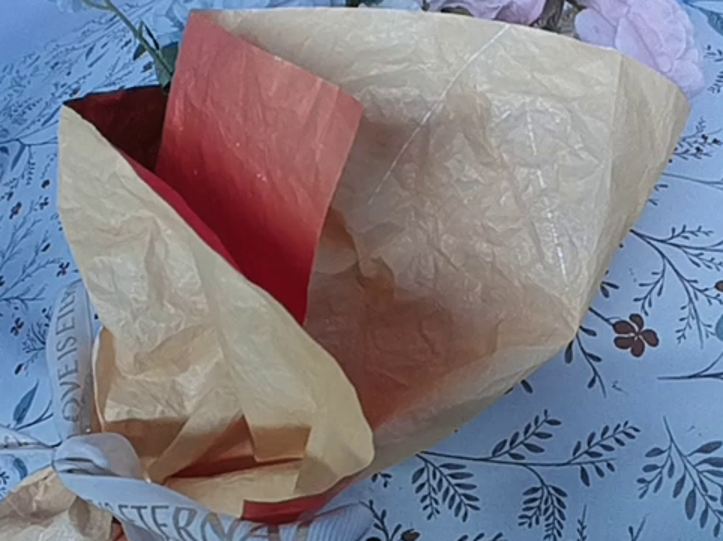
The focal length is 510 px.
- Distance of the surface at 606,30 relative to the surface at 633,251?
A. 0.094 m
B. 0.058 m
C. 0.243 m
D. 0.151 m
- A
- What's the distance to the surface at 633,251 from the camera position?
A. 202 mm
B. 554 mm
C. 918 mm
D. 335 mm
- A
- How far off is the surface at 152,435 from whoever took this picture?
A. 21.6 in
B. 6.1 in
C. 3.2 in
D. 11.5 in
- B
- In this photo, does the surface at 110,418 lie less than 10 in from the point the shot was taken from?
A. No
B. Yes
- B
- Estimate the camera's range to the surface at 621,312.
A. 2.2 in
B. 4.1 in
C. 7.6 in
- C
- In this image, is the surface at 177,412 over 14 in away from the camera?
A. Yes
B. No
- B
